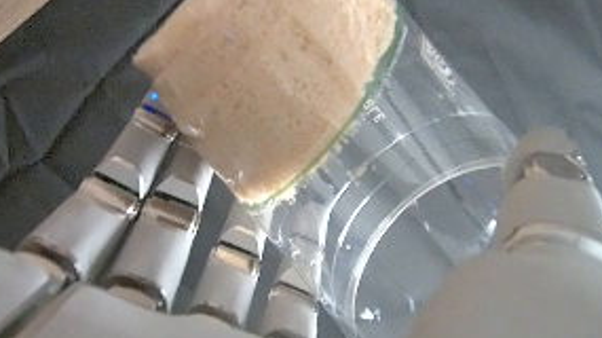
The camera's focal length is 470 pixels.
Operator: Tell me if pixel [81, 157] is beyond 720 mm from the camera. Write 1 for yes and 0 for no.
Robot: 0
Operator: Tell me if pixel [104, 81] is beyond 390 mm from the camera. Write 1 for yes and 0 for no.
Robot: 1
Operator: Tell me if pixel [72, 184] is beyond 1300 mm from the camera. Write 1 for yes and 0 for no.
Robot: 0
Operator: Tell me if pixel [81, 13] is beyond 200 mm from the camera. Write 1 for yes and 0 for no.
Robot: 1
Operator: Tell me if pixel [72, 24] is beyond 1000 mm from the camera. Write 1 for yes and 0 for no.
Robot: 0
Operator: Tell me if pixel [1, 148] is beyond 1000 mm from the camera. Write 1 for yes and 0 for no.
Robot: 0
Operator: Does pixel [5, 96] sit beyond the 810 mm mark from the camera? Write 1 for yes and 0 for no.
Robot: 0
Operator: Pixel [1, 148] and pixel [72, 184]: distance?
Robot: 79 mm
